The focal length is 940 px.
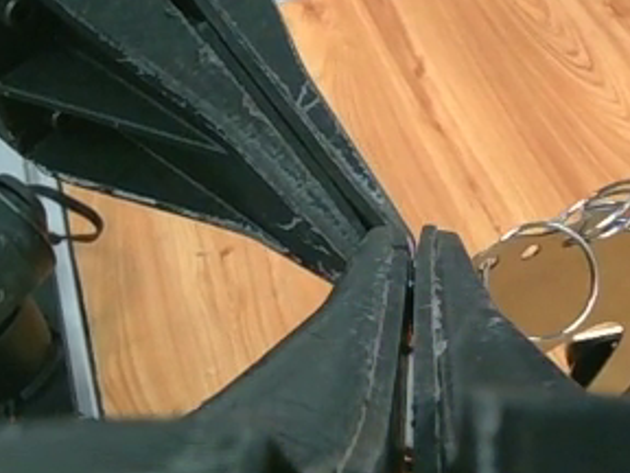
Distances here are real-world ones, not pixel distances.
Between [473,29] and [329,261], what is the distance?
554 millimetres

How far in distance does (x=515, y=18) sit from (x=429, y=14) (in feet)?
0.21

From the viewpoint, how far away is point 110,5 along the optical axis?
14.4cm

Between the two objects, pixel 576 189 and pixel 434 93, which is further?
pixel 434 93

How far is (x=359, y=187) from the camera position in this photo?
166 mm

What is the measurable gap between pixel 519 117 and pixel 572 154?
47 millimetres

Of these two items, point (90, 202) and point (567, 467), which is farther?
point (90, 202)

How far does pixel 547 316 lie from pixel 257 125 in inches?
3.06

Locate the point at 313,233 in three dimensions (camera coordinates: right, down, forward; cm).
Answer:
(0.0, -0.1, 16.6)

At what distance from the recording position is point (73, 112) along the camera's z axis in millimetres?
173

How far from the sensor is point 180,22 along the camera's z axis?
0.490 feet

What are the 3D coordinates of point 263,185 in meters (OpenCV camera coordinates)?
(-0.008, -0.009, 0.163)

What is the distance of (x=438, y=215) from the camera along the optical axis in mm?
593

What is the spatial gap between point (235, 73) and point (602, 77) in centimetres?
54.8

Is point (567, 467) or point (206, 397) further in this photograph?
point (206, 397)

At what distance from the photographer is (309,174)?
6.37 inches

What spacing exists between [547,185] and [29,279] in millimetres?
321

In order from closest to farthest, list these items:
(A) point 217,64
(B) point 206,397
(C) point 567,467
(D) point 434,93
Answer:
(C) point 567,467
(A) point 217,64
(B) point 206,397
(D) point 434,93

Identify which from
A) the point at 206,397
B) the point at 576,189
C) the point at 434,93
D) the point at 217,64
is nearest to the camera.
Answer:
the point at 217,64

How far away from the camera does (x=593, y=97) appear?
0.64m

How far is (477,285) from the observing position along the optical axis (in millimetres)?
116

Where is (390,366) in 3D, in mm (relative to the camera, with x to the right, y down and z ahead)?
(8, 12, 93)

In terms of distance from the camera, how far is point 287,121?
6.29 inches
